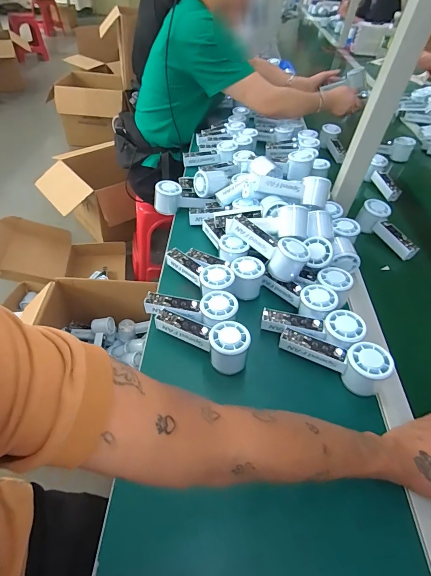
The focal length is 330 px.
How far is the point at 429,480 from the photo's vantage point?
1.305ft

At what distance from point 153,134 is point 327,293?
85.6 centimetres

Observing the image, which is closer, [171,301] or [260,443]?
[260,443]

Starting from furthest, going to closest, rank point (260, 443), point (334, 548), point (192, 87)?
1. point (192, 87)
2. point (334, 548)
3. point (260, 443)

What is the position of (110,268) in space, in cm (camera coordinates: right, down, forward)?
(-52.5, -10.3, 163.4)

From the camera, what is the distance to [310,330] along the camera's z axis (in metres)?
0.53

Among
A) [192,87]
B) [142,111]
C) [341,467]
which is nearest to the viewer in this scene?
[341,467]

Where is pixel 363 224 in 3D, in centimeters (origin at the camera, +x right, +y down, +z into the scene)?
(33.6, -14.7, 78.5)

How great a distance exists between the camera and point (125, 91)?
2.18 m

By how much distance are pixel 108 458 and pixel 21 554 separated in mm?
349

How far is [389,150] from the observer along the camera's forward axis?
1.06 metres

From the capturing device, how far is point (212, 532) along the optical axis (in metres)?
0.42

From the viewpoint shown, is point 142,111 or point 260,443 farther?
point 142,111

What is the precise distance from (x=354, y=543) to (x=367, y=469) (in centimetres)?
10.2

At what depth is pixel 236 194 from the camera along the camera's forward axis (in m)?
0.72

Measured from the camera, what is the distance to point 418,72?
1.66m

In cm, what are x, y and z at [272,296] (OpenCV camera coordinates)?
(10.2, 1.4, 61.6)

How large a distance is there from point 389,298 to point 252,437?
1.965 ft

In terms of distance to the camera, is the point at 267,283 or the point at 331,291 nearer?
the point at 331,291

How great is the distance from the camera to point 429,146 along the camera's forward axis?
3.732 feet

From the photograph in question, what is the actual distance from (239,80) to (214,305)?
28.97 inches

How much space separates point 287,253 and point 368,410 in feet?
0.85

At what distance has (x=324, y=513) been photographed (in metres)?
0.42
